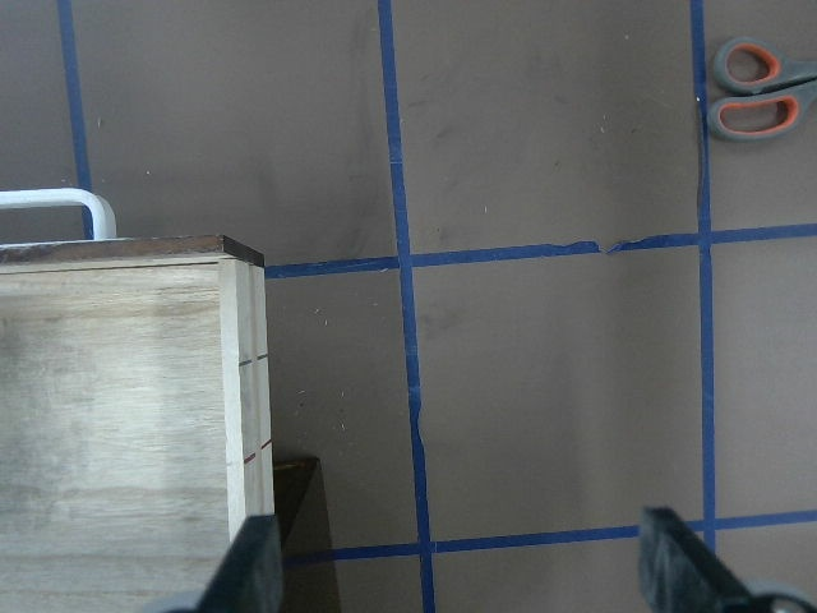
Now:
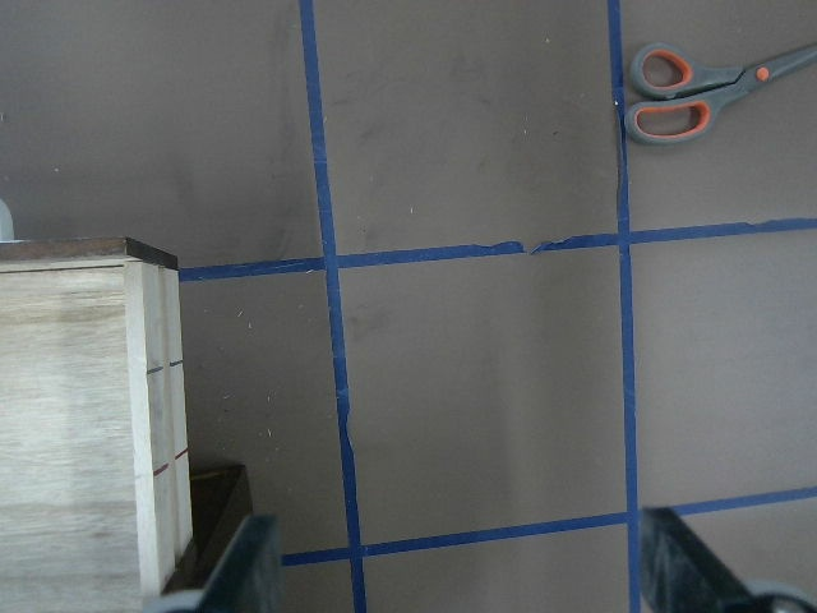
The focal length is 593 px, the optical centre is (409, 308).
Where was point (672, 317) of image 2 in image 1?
[754, 320]
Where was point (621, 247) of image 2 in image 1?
[701, 247]
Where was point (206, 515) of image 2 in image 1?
[285, 504]
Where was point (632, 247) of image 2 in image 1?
[713, 247]
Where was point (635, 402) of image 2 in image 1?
[713, 407]
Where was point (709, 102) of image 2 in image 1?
[797, 97]
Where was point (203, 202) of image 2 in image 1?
[283, 202]
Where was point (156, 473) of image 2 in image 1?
[246, 461]
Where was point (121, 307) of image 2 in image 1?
[213, 302]
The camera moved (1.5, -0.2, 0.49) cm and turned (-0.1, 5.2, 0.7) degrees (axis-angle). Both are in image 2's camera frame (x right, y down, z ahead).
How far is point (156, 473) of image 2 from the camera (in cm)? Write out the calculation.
In image 1: (246, 461)
Lens distortion: small
Without the rotation = (246, 461) rotated by (0.1, -5.2, -0.7) degrees = (189, 467)
Disparity in x = 189 - 156 = 33 px
Pixels from centre = 189 - 409 = -220 px
Depth = (focal length * move right - pixels from centre * move ahead) / disparity = (593 * 1.5 - (-220) * 0.49) / 33 = (889.5 - (-107.8)) / 33 = 997.3 / 33 = 30.2 cm
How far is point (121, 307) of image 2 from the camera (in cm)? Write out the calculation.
In image 1: (213, 302)
Lens distortion: small
Without the rotation = (213, 302) rotated by (0.1, -5.2, -0.7) degrees = (151, 304)
Disparity in x = 151 - 121 = 30 px
Pixels from centre = 151 - 409 = -258 px
Depth = (focal length * move right - pixels from centre * move ahead) / disparity = (593 * 1.5 - (-258) * 0.49) / 30 = (889.5 - (-126.42)) / 30 = 1015.92 / 30 = 33.9 cm
